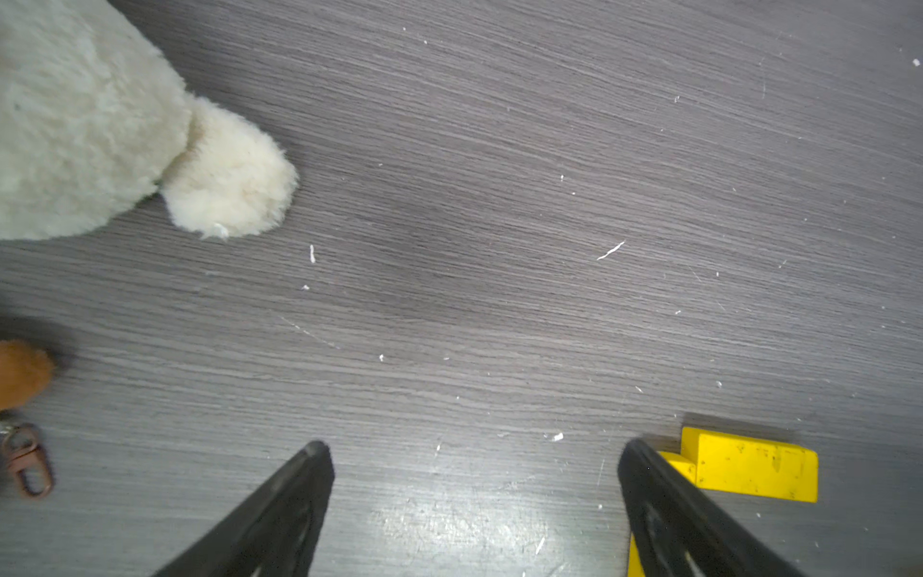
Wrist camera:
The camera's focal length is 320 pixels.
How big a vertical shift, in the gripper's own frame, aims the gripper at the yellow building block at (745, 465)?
0.099 meters down
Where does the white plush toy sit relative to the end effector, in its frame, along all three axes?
0.133 meters left, 0.079 meters up, 0.066 meters forward
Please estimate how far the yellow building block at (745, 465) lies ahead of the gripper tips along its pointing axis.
about 0.067 meters
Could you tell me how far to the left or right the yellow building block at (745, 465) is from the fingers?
0.173 meters right
